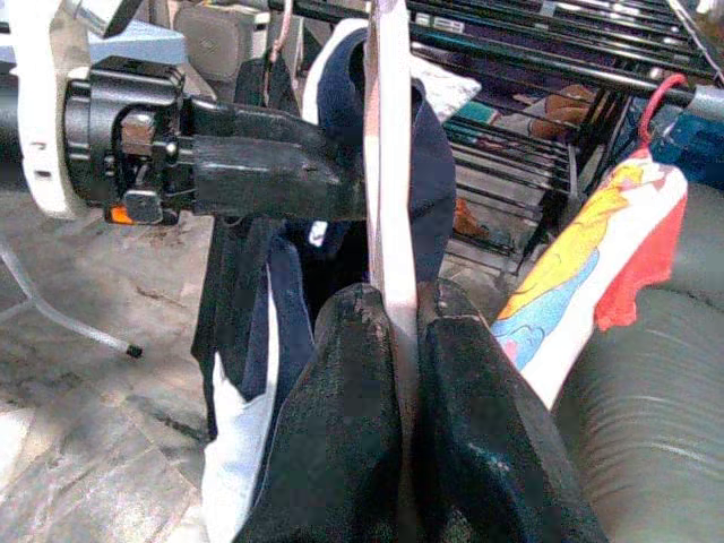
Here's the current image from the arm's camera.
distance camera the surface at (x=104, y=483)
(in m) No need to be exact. 0.77
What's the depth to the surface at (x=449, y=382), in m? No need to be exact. 0.06
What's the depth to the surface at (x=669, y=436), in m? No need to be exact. 0.54
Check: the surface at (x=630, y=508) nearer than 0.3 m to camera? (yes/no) no
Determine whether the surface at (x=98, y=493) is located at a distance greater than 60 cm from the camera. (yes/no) yes
